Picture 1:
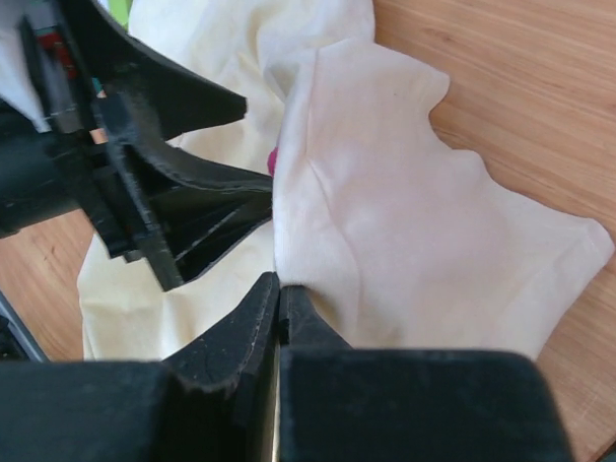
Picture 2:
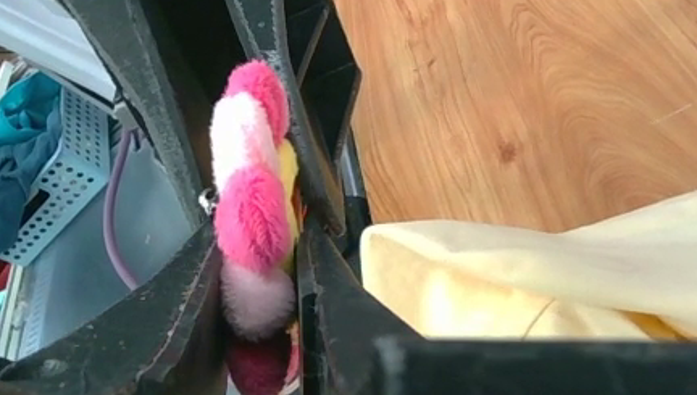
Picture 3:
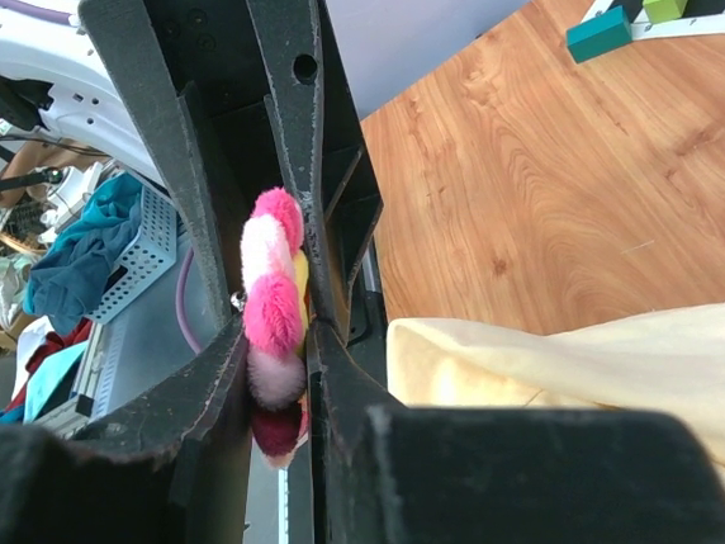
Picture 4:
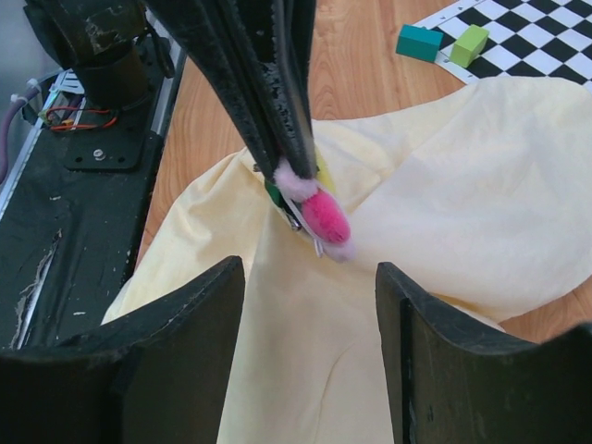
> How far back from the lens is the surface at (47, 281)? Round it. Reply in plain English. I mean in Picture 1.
I'd estimate 46 centimetres.
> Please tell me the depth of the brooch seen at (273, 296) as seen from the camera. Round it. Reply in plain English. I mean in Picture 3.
It's about 11 centimetres away.
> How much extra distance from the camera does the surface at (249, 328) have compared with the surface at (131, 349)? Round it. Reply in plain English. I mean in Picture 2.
3 centimetres.
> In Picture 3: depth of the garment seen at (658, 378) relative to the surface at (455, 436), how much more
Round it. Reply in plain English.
By about 21 centimetres.
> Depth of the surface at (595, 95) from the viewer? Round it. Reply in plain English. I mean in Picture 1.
Estimated at 27 centimetres.
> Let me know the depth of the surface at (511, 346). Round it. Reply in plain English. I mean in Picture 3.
Its depth is about 28 centimetres.
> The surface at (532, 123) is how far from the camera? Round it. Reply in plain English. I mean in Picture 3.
It's roughly 55 centimetres from the lens.
